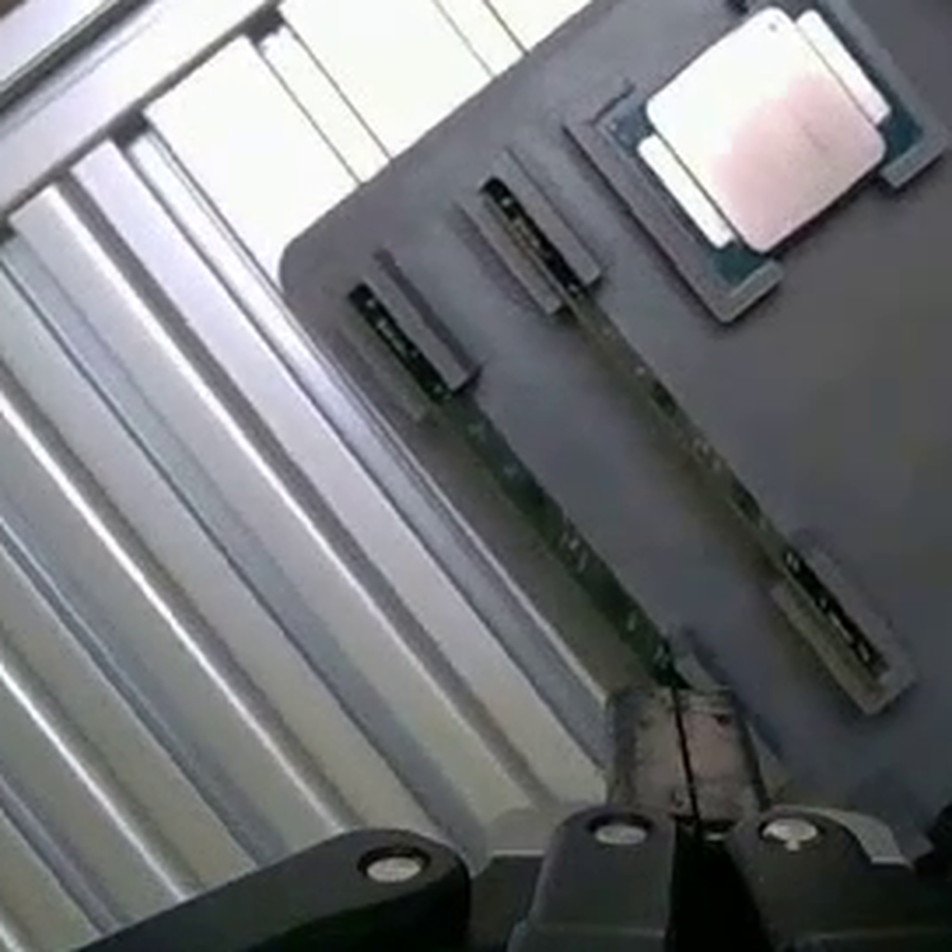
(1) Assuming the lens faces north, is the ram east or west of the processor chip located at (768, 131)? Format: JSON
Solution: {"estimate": "west"}
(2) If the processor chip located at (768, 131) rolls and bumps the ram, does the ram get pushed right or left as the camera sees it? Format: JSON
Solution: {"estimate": "left"}
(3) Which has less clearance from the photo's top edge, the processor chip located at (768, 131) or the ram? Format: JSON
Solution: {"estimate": "the processor chip"}
